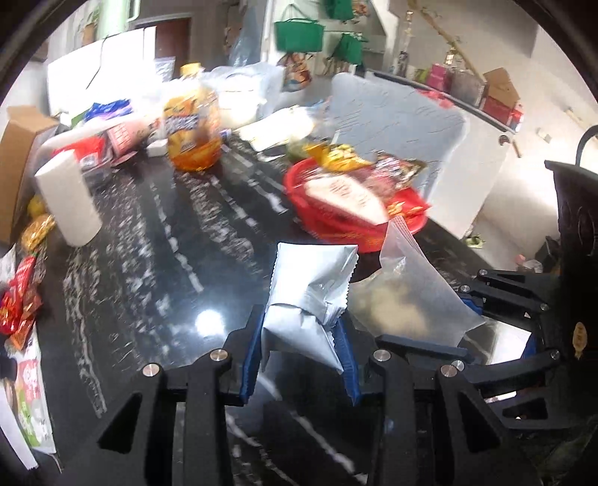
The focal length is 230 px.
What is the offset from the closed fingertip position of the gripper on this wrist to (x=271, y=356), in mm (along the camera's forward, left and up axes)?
(43, 21, -50)

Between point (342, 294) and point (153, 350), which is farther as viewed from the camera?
point (153, 350)

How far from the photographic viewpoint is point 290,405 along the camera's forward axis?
0.147m

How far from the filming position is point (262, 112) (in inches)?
21.62

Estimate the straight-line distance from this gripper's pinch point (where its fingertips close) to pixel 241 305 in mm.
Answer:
91

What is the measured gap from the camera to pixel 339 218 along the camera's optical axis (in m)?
0.209

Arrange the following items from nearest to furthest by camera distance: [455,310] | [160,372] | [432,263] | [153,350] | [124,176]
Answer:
1. [160,372]
2. [455,310]
3. [153,350]
4. [432,263]
5. [124,176]

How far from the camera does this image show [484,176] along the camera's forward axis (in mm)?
1073

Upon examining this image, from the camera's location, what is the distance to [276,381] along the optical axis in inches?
6.27

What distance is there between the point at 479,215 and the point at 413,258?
2673 mm

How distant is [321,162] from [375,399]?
269 mm

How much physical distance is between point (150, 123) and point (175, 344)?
0.551m

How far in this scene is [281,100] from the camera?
5.809ft

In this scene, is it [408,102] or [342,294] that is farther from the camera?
[408,102]

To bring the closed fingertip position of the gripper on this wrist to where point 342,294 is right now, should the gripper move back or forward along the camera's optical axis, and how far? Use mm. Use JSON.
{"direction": "back", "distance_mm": 22}

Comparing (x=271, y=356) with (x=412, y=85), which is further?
(x=412, y=85)

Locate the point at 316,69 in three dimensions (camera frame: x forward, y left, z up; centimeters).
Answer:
(179.1, -19.3, 187.5)

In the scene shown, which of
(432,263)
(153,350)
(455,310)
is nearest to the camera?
(455,310)

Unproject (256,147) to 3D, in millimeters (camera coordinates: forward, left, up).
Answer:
(427, 85, 215)

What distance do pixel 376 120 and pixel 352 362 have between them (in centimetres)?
68.5

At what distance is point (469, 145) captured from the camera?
1.042 m

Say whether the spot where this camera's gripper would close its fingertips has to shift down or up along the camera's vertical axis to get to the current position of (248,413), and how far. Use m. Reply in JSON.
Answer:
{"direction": "down", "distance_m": 0.085}

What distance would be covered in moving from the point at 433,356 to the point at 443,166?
58.7 cm

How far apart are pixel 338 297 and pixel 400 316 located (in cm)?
4.4

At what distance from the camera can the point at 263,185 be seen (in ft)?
1.150

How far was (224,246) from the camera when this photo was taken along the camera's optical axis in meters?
0.253

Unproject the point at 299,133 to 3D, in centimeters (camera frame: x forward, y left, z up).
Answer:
(33.7, -0.2, 19.4)
